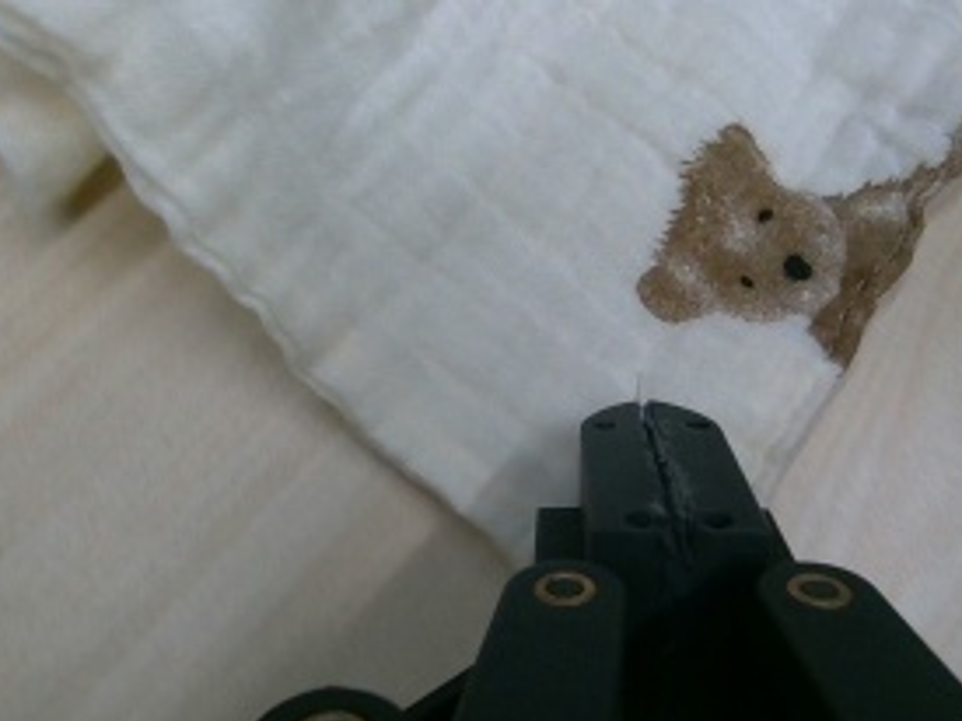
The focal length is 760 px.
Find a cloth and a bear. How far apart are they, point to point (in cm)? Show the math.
Cloth: at (435, 169), depth ≈ 12.6 cm
Bear: at (774, 253), depth ≈ 12.8 cm
Difference across the image ≈ 5.8 cm
Depth difference = 12.8 - 12.6 = 0.2 cm
Straight-line distance = √(difference across the image² + depth difference²) = √(5.8² + 0.2²) = 5.8 cm
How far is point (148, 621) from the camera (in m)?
0.104
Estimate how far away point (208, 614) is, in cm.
10.5
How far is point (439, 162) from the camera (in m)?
0.126
